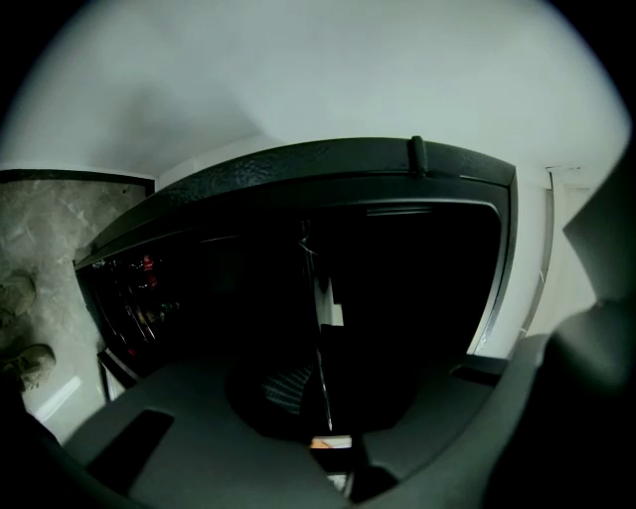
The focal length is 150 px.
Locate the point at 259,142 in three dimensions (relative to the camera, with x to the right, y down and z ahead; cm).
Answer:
(-19.6, -38.6, 43.2)

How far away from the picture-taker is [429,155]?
65 mm

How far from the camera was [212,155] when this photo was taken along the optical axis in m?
0.436

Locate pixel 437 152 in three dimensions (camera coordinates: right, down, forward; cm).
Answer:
(6.4, -5.4, 5.8)

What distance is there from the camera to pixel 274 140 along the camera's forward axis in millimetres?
432

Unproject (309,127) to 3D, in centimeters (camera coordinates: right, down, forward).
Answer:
(-2.3, -42.4, 41.6)

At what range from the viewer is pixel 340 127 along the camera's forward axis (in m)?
0.415

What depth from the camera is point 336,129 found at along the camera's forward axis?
0.420m

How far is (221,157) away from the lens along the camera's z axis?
0.440 m

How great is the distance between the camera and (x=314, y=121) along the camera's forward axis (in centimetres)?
39.4

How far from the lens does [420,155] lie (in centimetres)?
7.2

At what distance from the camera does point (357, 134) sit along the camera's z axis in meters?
0.427
